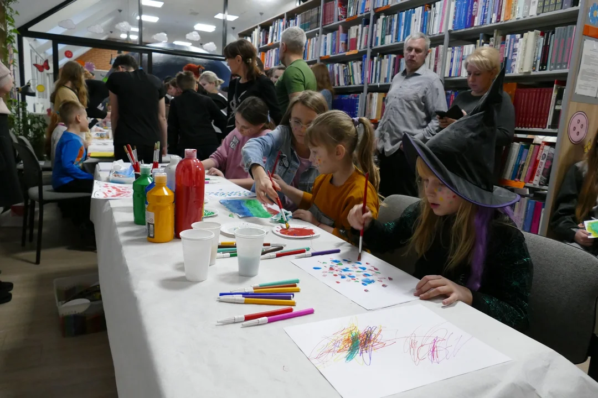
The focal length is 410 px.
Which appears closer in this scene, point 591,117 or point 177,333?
point 177,333

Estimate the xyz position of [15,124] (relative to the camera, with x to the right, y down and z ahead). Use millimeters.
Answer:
(-3568, -945, 5133)

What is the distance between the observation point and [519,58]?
8.48 feet

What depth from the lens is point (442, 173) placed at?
95 centimetres

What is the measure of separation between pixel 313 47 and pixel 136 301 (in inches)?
178

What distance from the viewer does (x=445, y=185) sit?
1006mm

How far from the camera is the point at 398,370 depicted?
612 millimetres

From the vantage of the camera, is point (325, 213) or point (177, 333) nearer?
point (177, 333)

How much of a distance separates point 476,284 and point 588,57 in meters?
1.97

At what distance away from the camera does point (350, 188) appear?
5.19 feet

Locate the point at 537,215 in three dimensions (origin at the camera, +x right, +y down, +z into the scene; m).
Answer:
(1.47, 0.10, 2.51)

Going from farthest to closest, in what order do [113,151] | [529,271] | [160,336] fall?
[113,151], [529,271], [160,336]

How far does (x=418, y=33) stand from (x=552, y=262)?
2.36 meters

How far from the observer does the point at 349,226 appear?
156 cm

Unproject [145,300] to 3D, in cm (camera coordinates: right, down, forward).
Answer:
(-30, 20, 79)

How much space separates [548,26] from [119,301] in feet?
9.72

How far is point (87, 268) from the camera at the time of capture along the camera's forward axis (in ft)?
8.64

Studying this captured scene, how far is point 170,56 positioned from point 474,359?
304 inches

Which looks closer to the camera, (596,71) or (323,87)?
(596,71)

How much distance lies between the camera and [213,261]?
985 mm

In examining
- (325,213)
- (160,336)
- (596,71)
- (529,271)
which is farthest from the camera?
(596,71)

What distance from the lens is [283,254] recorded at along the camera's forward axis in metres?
1.08

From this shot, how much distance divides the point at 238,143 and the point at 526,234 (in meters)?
1.72
